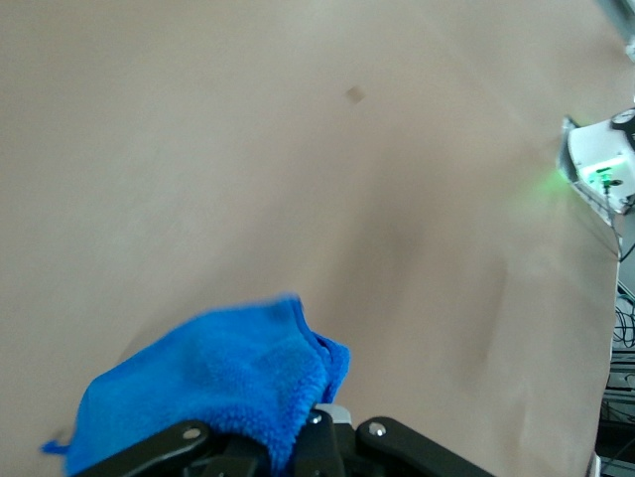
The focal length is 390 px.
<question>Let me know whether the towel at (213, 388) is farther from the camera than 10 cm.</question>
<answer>Yes.</answer>
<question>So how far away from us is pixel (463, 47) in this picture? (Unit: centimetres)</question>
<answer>80.9 cm.</answer>
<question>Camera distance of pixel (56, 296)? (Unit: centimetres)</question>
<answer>36.3 cm.</answer>
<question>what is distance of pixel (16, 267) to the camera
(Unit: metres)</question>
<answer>0.354 m.</answer>
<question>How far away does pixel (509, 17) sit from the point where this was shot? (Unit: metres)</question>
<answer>0.941 m.</answer>
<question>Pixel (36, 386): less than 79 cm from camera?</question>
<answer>Yes.</answer>
